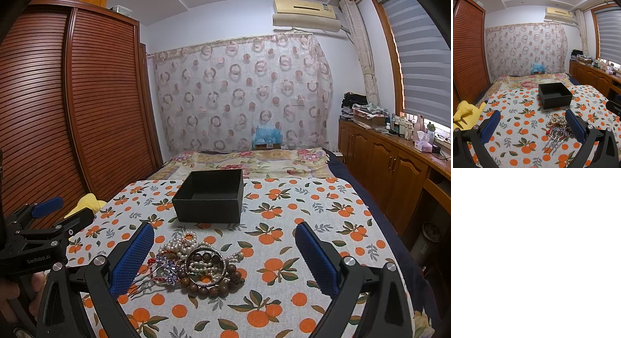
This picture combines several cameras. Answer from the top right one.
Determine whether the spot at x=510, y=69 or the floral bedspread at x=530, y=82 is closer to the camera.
floral bedspread at x=530, y=82
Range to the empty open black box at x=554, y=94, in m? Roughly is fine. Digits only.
0.41
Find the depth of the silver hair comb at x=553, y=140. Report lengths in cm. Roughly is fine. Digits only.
19
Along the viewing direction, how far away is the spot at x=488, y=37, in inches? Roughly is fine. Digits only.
65
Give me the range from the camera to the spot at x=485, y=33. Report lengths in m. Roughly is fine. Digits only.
1.58
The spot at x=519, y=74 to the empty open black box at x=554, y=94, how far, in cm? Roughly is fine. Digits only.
195
